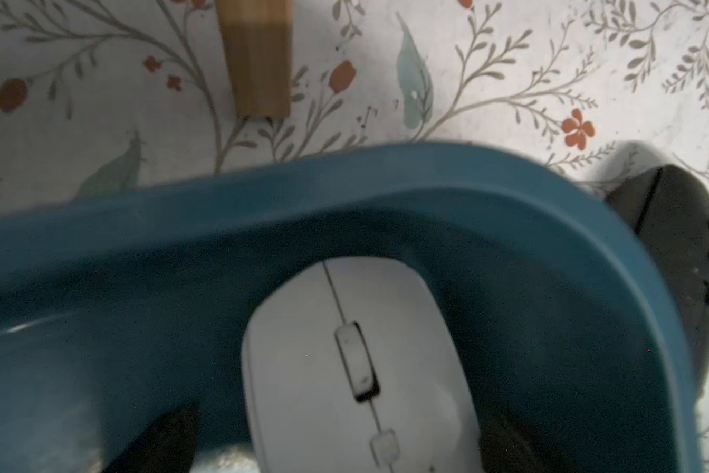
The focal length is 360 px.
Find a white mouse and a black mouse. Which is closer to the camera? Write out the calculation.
White mouse: pixel (361, 415), depth ~ 8.4 cm
Black mouse: pixel (664, 202), depth ~ 12.0 cm
Depths: 8.4 < 12.0
Closer to the camera: white mouse
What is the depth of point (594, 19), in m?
0.132
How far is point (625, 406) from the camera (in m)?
0.064
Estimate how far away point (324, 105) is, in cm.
10.7
